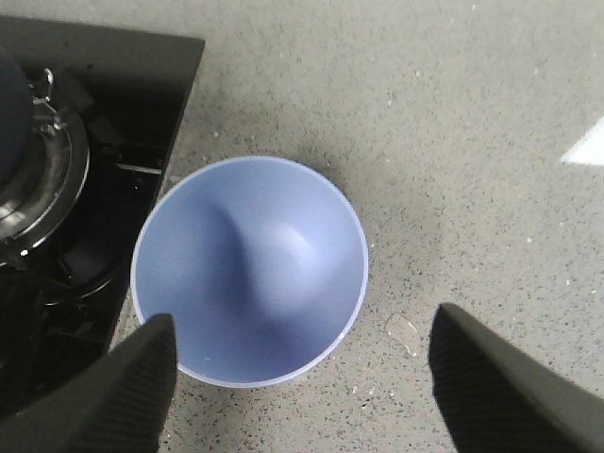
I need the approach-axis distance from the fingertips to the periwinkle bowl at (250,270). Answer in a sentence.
Only counting the approach direction, the periwinkle bowl at (250,270) is forward of the fingertip plane by 21.8 centimeters.

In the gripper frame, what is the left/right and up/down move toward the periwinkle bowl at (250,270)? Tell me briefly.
Go 4.0 centimeters left and 9.2 centimeters down.

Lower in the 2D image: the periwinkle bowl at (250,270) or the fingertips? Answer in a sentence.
The fingertips are lower in the 2D image.

